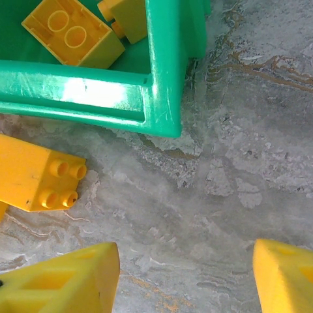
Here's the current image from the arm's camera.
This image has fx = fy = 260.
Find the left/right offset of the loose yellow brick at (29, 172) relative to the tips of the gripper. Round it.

Left 8 cm.

